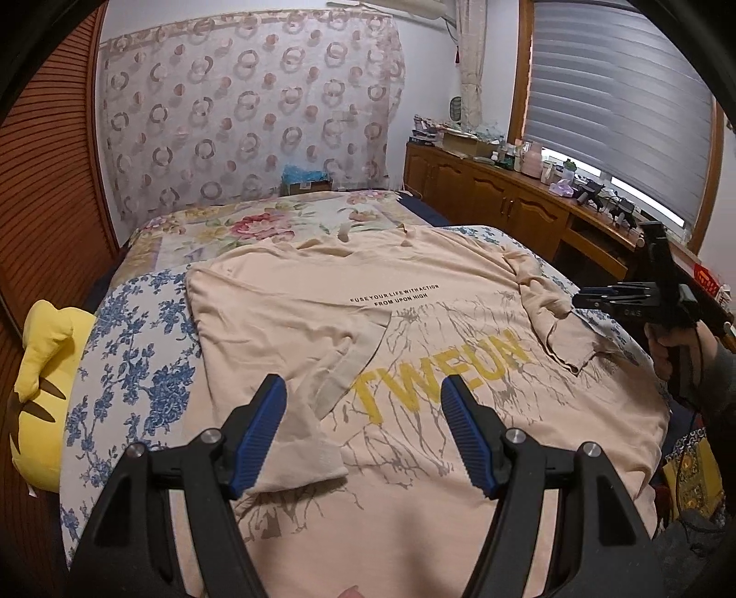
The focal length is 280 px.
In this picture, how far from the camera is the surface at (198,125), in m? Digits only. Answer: 1.380
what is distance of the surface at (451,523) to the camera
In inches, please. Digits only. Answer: 5.1
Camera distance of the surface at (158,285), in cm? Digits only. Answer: 29.5
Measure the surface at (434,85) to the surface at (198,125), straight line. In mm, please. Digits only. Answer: 1915
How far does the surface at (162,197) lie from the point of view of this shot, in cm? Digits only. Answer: 154.0
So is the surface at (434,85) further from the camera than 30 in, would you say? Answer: yes
